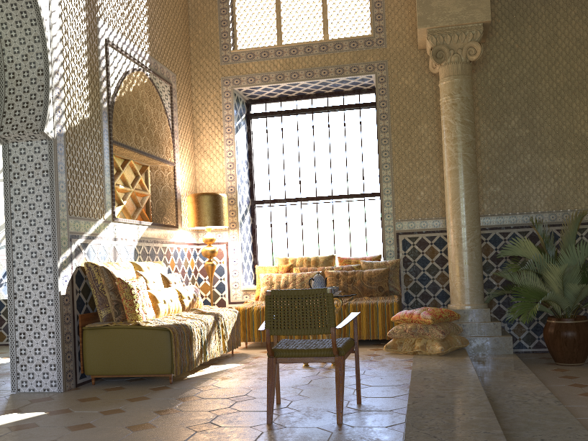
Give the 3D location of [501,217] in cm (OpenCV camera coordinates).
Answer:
(379, -5, 1159)

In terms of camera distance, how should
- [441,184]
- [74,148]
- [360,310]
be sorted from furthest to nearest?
[441,184] > [360,310] > [74,148]

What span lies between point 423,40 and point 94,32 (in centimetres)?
571

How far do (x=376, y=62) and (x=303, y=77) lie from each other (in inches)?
55.8

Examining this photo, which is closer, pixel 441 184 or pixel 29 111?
pixel 29 111

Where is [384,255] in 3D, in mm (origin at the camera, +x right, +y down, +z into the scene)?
(1711, 667, 11969)

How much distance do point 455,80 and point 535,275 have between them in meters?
3.57

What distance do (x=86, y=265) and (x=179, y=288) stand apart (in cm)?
176

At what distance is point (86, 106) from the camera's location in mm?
8798

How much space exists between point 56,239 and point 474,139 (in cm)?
699

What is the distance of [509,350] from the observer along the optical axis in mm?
10203

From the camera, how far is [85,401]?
7095 millimetres

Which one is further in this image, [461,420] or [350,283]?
[350,283]

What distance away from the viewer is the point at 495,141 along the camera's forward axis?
11682 millimetres

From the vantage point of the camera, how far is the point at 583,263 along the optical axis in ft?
32.1

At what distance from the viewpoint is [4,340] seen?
13483 millimetres

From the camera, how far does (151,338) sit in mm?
7913

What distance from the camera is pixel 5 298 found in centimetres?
1372

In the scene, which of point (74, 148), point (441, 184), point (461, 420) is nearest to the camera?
point (461, 420)

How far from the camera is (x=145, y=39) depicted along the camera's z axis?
10888 mm

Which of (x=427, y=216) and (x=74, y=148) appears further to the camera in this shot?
(x=427, y=216)

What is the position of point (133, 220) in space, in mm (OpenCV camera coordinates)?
(-2484, 4, 9928)

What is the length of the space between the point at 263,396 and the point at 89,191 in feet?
12.5
